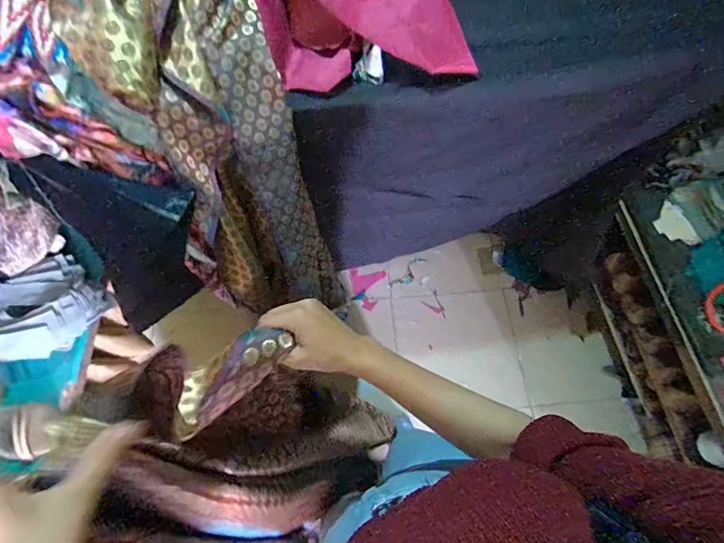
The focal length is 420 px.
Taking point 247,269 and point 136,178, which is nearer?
point 136,178

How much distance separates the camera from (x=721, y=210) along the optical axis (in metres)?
0.811

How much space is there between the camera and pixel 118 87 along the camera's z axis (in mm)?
522

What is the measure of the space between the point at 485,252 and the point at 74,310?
1185mm

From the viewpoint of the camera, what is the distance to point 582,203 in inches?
42.04

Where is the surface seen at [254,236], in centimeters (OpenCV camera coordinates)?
(-20.6, -6.8, 81.8)

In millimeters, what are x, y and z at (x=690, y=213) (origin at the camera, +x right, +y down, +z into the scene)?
(665, -118, 838)

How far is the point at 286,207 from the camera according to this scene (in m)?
0.758

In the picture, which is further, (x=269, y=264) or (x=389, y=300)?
(x=389, y=300)

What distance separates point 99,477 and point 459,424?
1.003ft

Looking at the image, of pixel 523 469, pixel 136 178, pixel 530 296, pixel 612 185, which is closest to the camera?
pixel 523 469

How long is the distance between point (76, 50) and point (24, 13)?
0.061 m

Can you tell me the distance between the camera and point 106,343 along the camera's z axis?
43.97 inches

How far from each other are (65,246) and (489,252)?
47.03 inches

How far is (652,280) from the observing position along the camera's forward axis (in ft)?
2.761

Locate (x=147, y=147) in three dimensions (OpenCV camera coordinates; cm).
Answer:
(-30.4, -17.5, 60.8)

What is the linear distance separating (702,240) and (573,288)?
473 mm

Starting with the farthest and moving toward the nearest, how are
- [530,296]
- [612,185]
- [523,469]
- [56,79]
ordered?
[530,296]
[612,185]
[56,79]
[523,469]

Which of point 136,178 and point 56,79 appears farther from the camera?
point 136,178

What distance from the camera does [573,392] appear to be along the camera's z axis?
1.290 meters

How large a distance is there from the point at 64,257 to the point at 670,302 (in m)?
1.149

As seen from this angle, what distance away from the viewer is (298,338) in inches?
17.16

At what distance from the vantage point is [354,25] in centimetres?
64.0
